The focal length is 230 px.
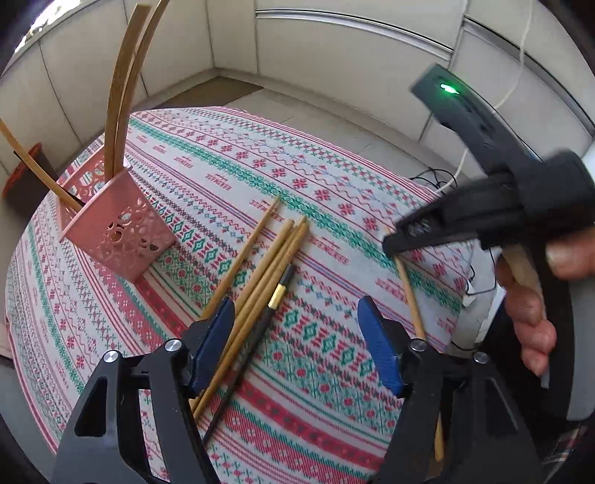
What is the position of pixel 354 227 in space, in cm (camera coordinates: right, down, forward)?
(5.5, -1.5, 21.5)

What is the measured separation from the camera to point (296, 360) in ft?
0.517

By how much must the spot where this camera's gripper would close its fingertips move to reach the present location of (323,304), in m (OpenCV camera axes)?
(0.021, 0.015, 0.049)

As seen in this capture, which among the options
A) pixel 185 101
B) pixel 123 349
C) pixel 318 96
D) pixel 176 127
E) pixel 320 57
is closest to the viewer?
pixel 123 349

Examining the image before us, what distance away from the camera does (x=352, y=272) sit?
19.4cm

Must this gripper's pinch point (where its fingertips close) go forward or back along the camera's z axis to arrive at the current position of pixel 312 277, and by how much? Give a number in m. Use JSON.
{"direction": "forward", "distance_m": 0.061}

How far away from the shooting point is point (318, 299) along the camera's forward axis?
0.597 ft

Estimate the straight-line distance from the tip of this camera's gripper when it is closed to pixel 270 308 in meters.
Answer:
0.052

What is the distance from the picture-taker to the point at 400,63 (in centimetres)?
43.2

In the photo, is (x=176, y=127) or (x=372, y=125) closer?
(x=176, y=127)

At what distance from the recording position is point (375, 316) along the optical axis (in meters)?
0.092

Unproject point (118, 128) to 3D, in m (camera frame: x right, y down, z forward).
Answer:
(-0.101, -0.065, 0.087)

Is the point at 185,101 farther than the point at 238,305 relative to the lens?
Yes

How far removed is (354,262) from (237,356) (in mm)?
126

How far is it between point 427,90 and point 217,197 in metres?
0.213

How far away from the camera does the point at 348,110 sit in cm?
71.2

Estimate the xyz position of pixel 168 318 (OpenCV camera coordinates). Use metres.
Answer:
(-0.112, 0.065, 0.168)

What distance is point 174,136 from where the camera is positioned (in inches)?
11.59

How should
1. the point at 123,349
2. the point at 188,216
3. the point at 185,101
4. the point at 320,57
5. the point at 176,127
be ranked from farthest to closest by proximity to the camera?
the point at 185,101 → the point at 320,57 → the point at 176,127 → the point at 188,216 → the point at 123,349

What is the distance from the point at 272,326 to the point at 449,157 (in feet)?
2.219

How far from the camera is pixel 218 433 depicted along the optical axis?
0.406ft

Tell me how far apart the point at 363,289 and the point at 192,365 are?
15.2 cm

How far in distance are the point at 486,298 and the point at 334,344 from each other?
0.545m

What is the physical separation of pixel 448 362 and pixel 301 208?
18.8cm

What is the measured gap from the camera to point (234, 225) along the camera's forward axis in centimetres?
21.5

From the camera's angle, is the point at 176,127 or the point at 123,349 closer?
the point at 123,349

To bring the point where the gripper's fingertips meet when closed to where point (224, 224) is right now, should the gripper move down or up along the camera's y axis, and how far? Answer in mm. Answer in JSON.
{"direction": "up", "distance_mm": 53}
